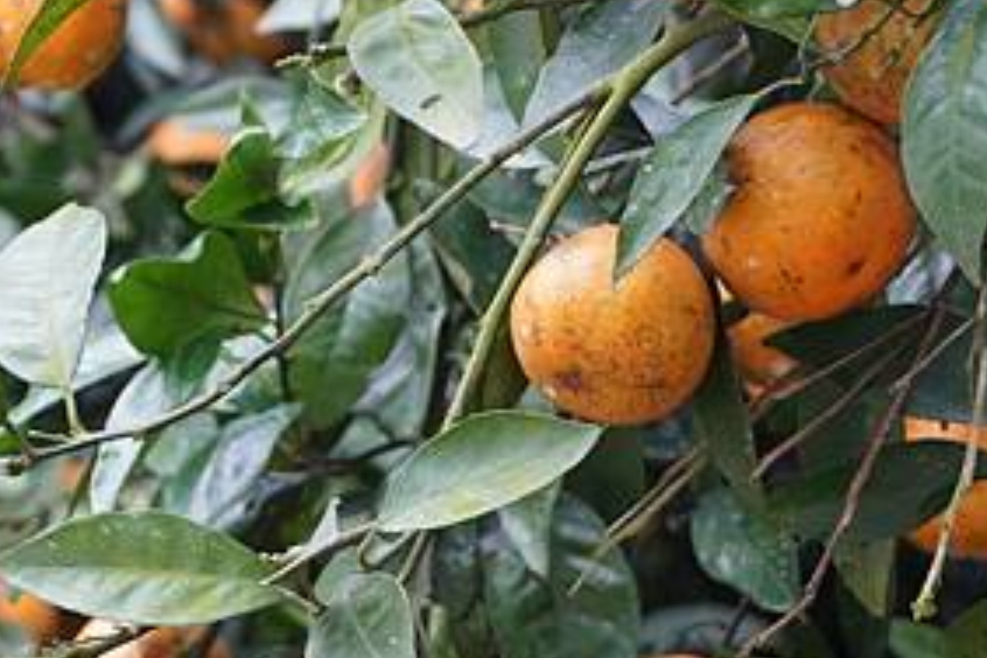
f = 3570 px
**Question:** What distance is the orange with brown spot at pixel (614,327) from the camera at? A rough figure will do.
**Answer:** 0.98 m.

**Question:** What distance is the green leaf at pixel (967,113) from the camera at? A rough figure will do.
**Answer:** 0.94 m.

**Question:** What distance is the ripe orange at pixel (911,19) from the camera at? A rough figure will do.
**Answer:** 0.98 m.

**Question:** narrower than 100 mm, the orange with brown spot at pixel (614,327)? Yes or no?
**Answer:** Yes.

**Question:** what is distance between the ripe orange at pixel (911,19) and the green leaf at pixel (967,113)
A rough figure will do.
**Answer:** 0.06 m.

